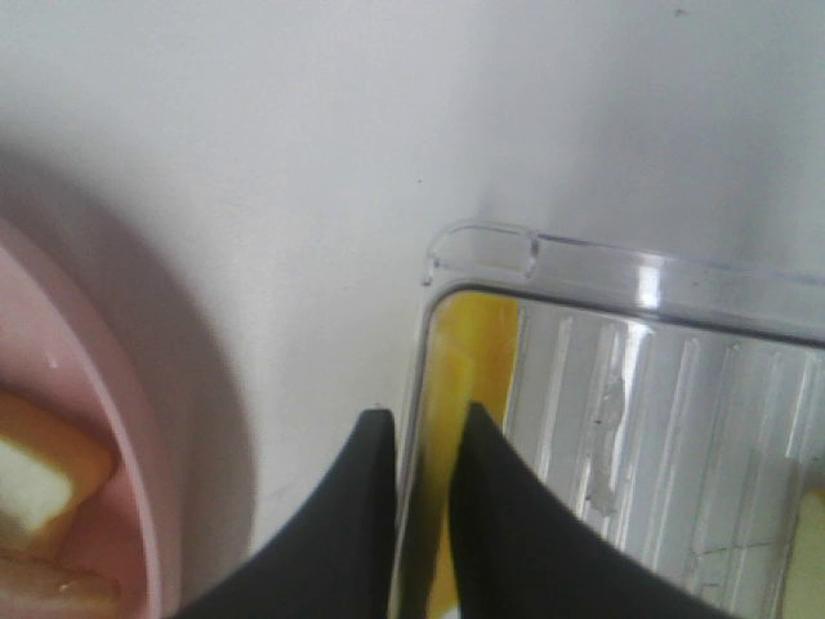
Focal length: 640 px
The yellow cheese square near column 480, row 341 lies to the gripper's right.
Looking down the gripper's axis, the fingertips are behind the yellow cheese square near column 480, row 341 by 5.5 cm.
